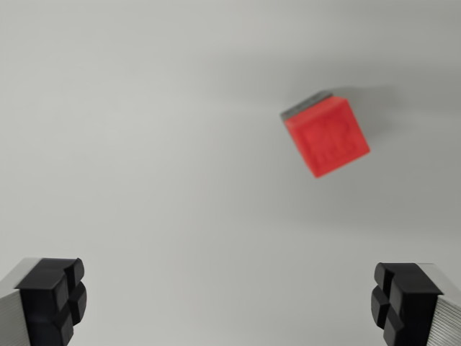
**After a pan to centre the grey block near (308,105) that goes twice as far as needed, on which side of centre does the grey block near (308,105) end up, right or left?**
left

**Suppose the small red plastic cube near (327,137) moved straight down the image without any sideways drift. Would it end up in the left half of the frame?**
no

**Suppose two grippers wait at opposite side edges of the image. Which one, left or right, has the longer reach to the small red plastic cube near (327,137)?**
left

